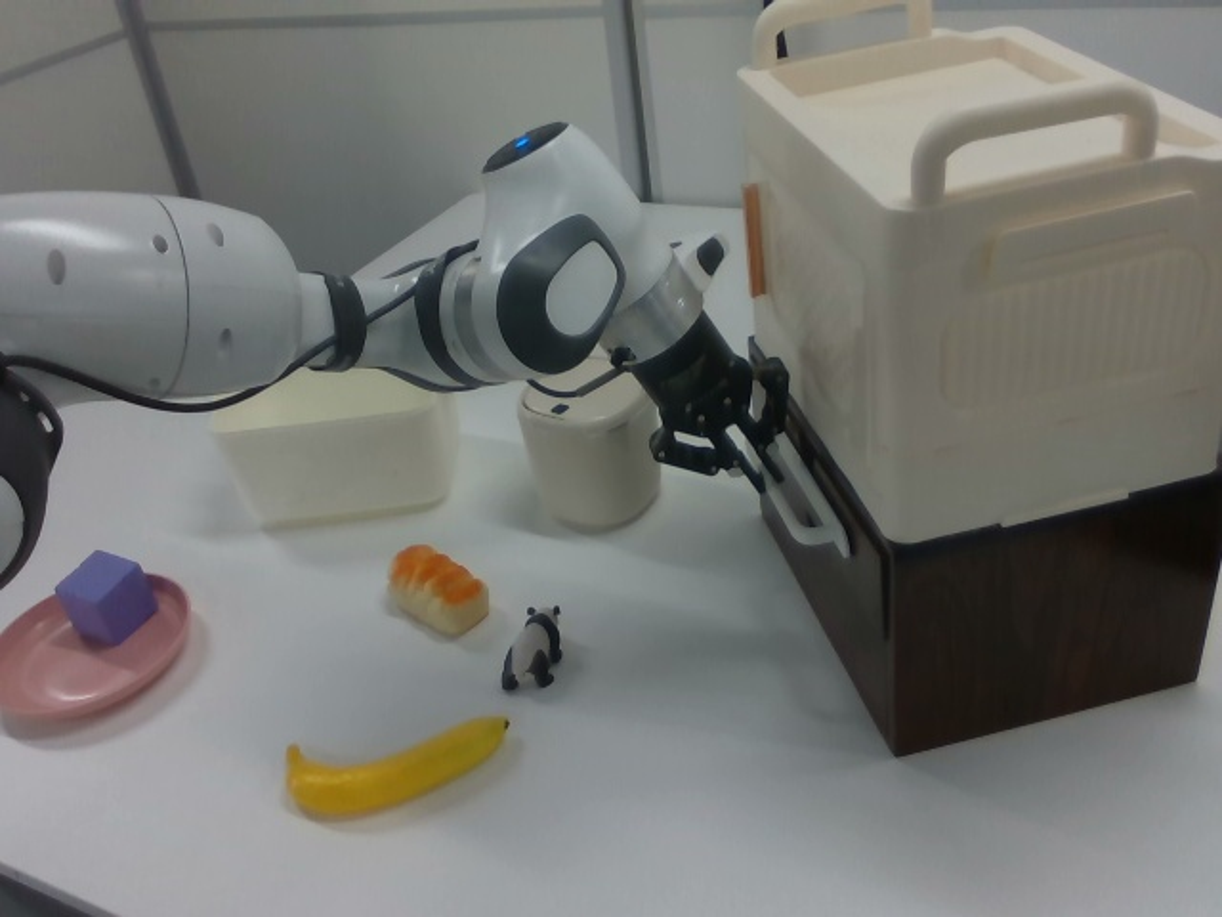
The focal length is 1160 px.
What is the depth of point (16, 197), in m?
0.562
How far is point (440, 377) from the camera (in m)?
0.832
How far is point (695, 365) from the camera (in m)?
0.876
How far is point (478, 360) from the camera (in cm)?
78.5
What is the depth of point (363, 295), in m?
0.798
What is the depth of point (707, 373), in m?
0.883
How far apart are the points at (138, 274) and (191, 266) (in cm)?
2.7
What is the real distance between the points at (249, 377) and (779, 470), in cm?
48.7
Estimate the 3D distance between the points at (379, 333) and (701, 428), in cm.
27.0
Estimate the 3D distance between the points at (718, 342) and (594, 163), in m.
0.176
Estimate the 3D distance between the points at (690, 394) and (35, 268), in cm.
48.0
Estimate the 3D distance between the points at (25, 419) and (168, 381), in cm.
8.7
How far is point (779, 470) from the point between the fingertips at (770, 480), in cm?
1.6
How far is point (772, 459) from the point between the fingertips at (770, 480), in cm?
2.7
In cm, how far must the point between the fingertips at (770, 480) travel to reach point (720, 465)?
5.3
